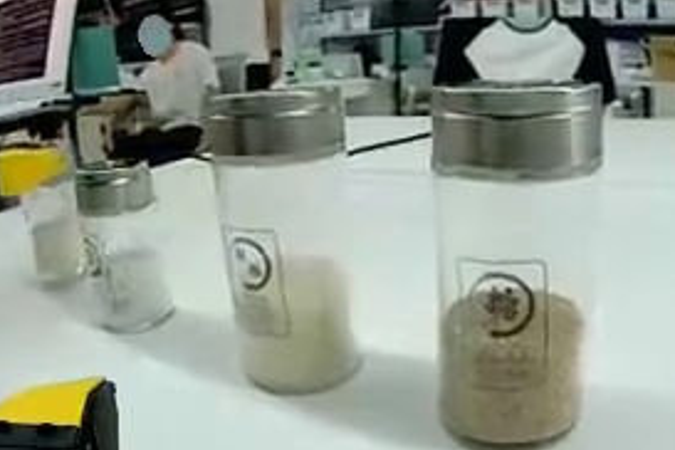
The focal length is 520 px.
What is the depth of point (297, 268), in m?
0.187
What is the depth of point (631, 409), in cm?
16.7
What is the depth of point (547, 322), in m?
0.143
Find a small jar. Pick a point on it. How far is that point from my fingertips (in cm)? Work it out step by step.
Where the fingertips would meet: pixel (451, 368), depth ≈ 12.8 cm
Small jar: pixel (520, 149), depth ≈ 13.5 cm
Forward = object depth - fingertip depth = 13.5 - 12.8 = 0.7 cm
Right of the fingertips ≈ 1.8 cm
Down from the fingertips ≈ -5.7 cm
Straight-line distance = sqrt(forward^2 + right^2 + down^2) = sqrt(0.7^2 + 1.8^2 + (-5.7)^2) = 6.0 cm
